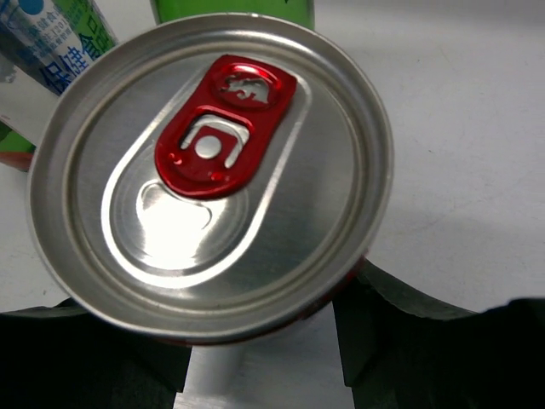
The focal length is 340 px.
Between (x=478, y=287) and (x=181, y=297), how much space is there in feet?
0.507

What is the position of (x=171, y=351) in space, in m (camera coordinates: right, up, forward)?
(-0.033, -0.045, 0.101)

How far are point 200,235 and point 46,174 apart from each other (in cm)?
4.1

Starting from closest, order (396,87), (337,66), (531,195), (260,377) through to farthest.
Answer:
(337,66) → (260,377) → (531,195) → (396,87)

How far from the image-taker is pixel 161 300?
0.068 metres

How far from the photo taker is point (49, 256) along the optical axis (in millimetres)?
69

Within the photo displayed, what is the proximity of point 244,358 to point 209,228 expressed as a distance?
11.0 cm

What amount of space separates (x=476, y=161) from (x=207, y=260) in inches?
7.02

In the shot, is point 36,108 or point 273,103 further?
point 36,108

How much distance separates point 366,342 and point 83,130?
0.292 feet

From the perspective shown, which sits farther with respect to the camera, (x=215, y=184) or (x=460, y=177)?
(x=460, y=177)

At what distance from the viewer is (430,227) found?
177 millimetres

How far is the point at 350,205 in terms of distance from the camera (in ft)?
0.250

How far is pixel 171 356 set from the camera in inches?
3.97

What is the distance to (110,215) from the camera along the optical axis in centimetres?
7.6

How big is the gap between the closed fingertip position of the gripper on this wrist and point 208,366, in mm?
67

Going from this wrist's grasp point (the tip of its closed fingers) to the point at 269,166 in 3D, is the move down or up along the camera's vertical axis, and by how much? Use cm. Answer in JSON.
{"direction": "up", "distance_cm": 2.7}

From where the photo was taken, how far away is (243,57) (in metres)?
0.090

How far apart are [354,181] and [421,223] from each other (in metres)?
0.117

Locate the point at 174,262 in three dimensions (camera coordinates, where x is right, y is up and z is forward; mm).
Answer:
(-23, -13, 71)

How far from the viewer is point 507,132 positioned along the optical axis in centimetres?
19.6

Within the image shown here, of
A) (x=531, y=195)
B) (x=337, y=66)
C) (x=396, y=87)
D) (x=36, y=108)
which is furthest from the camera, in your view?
(x=396, y=87)

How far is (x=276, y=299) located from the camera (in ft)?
0.223

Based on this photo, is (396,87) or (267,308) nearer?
(267,308)

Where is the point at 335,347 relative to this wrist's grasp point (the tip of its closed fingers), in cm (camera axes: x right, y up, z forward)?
(3.2, -5.0, 1.0)

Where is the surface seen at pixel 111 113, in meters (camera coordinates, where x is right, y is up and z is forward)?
(-0.044, 0.023, 0.088)

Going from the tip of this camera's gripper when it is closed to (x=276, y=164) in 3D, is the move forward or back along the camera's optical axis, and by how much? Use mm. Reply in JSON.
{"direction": "back", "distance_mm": 69}
